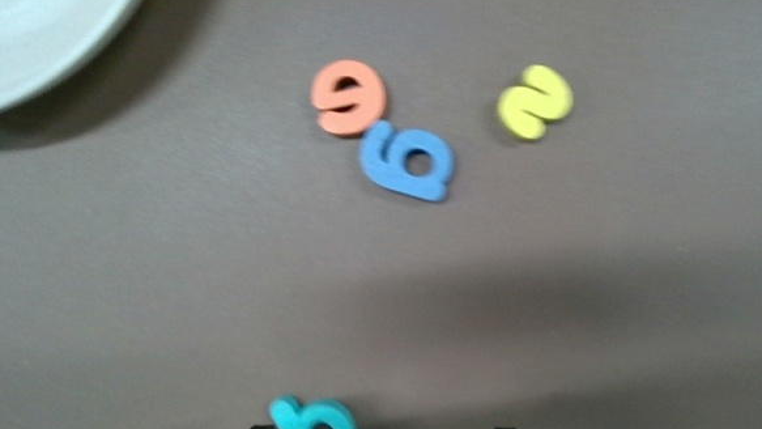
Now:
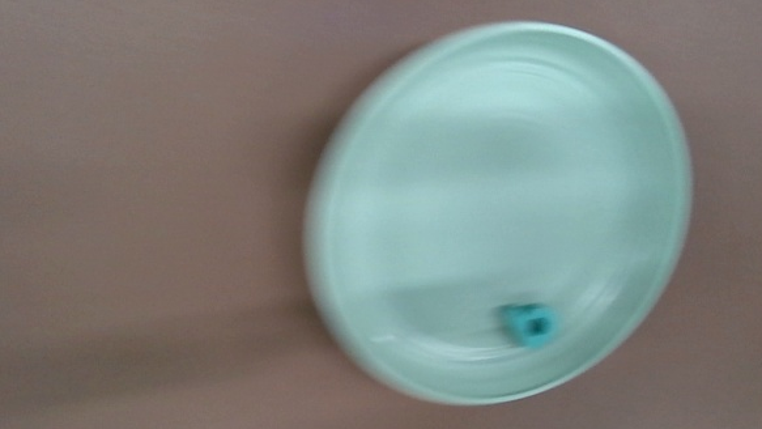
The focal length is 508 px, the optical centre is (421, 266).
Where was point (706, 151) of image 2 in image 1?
out of view
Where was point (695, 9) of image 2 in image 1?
out of view
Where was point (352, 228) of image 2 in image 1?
out of view
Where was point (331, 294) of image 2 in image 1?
out of view
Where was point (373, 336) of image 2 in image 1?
out of view
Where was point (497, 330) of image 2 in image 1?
out of view
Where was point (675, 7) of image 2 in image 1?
out of view
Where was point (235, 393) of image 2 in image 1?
out of view
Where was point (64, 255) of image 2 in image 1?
out of view
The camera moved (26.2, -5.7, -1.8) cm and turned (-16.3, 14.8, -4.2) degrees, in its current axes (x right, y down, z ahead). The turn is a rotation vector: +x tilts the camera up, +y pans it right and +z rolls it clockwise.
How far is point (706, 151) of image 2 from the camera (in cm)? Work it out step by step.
In image 1: out of view, so can't triangulate
Depth ≈ 29.4 cm
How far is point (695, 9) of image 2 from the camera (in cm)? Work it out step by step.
In image 1: out of view, so can't triangulate
Depth ≈ 26.1 cm
